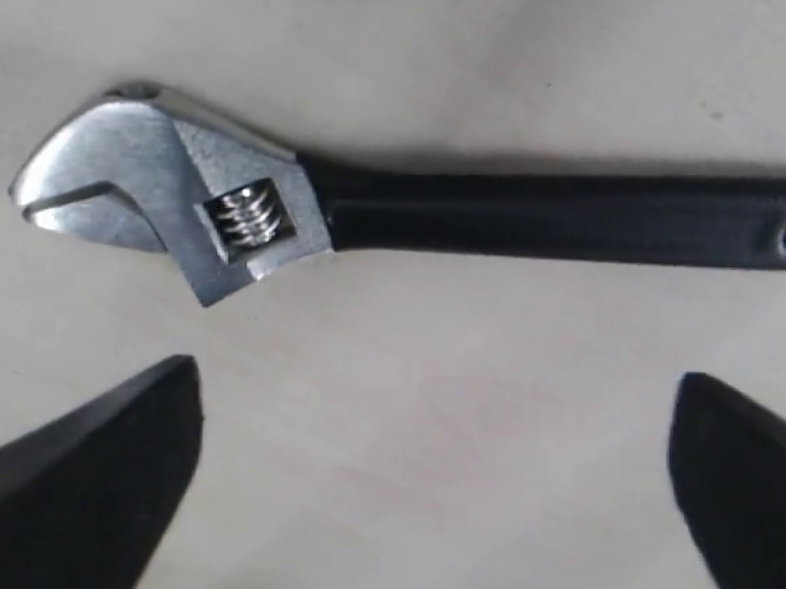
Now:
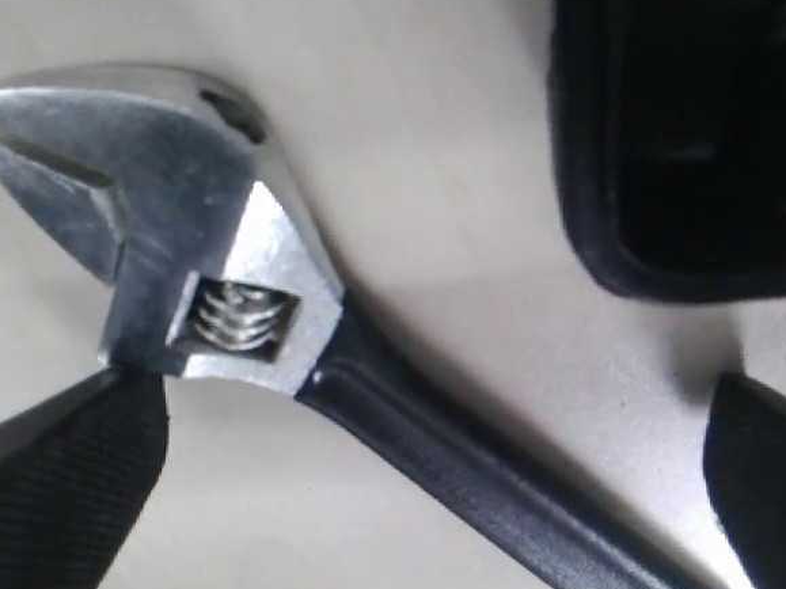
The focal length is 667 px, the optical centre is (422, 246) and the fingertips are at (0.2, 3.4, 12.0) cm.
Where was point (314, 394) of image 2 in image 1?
[343, 237]
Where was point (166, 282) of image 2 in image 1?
[188, 224]
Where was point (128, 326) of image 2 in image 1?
[196, 270]
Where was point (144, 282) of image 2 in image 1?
[179, 234]
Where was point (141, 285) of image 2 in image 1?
[179, 237]
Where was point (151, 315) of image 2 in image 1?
[201, 252]
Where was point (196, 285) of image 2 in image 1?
[206, 213]
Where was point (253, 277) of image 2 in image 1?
[232, 182]
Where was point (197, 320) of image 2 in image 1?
[229, 237]
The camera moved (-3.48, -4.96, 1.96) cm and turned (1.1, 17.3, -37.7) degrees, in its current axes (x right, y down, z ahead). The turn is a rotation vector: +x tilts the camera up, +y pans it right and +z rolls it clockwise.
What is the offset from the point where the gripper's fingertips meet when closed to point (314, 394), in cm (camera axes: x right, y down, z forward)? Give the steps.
Match in image 1: (343, 237)
Lens distortion: small
Without the rotation = (343, 237) rotated by (-1.1, -17.3, 37.7) degrees = (161, 131)
Parallax in y = 131 - 394 = -263 px
Pixels from centre = 131 - 246 = -115 px
Depth = (focal length * move down - pixels from centre * move ahead) / parallax = (667 * (-4.96) - (-115) * 1.96) / (-263) = (-3308.32 - (-225.4)) / (-263) = -3082.92 / (-263) = 11.7 cm
Right of the camera = (x - centre x) * depth / focal length = (314 - 422) * 11.7 / 667 = -1.9 cm
Down from the camera = (y - centre y) * depth / focal length = (394 - 246) * 11.7 / 667 = 2.6 cm
Offset = (right, down, depth) - fingertips = (-1.9, 2.6, 11.7) - (0.2, 3.4, 12.0) = (-2.1, -0.8, -0.3) cm
Between the fingers? maybe
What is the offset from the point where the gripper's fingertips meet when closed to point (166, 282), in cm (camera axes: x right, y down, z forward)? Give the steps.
Match in image 1: (188, 224)
Lens distortion: small
Without the rotation = (188, 224) rotated by (-1.1, -17.3, 37.7) degrees = (17, 3)
Parallax in y = 3 - 282 = -279 px
Pixels from centre = 3 - 246 = -243 px
Depth = (focal length * move down - pixels from centre * move ahead) / parallax = (667 * (-4.96) - (-243) * 1.96) / (-279) = (-3308.32 - (-476.28)) / (-279) = -2832.04 / (-279) = 10.2 cm
Right of the camera = (x - centre x) * depth / focal length = (166 - 422) * 10.2 / 667 = -3.9 cm
Down from the camera = (y - centre y) * depth / focal length = (282 - 246) * 10.2 / 667 = 0.6 cm
Offset = (right, down, depth) - fingertips = (-3.9, 0.6, 10.2) - (0.2, 3.4, 12.0) = (-4.1, -2.8, -1.8) cm
Between the fingers? no
